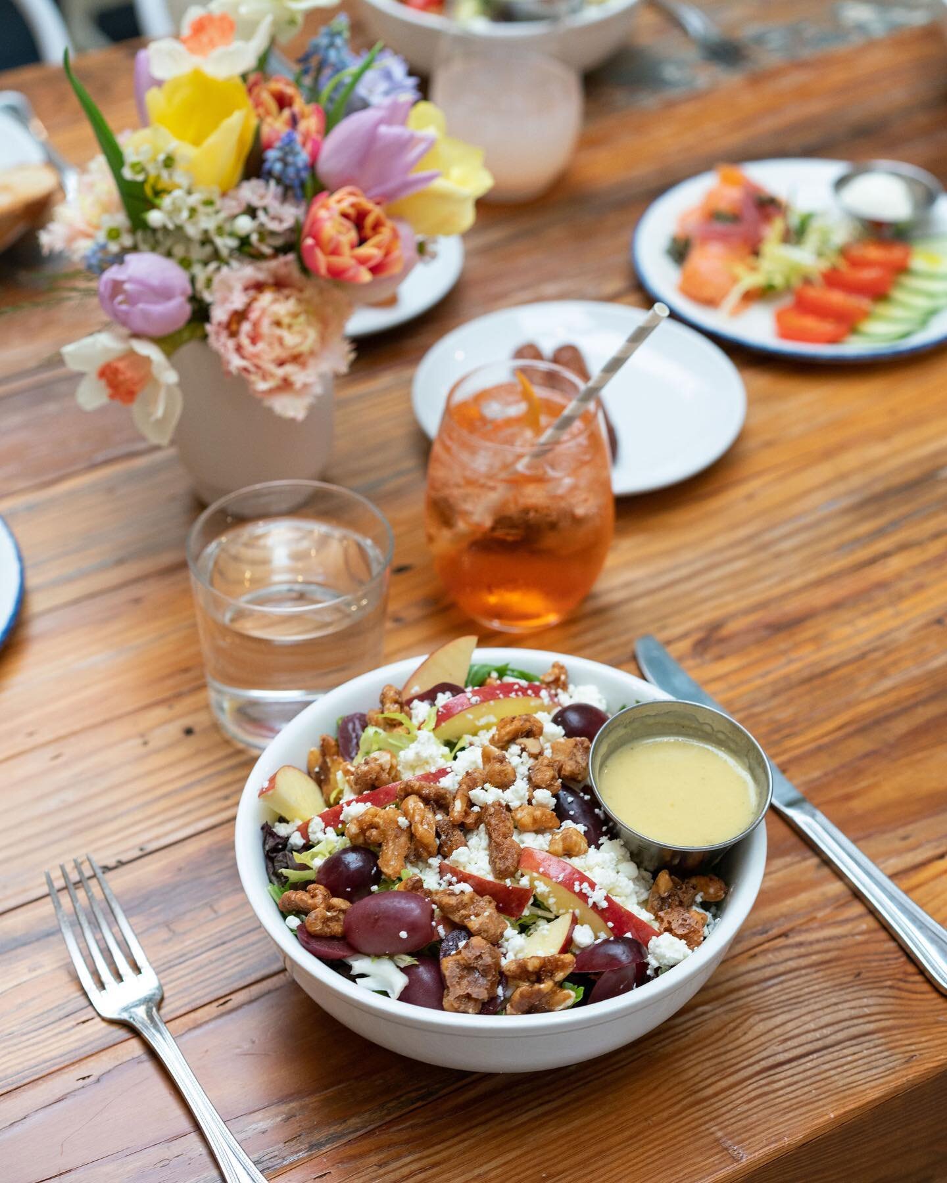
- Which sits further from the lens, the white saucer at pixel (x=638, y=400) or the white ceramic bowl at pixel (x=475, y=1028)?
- the white saucer
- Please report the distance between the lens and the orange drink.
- 32.1 inches
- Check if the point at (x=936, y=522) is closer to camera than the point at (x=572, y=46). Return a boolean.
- true
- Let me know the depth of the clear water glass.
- 32.5 inches
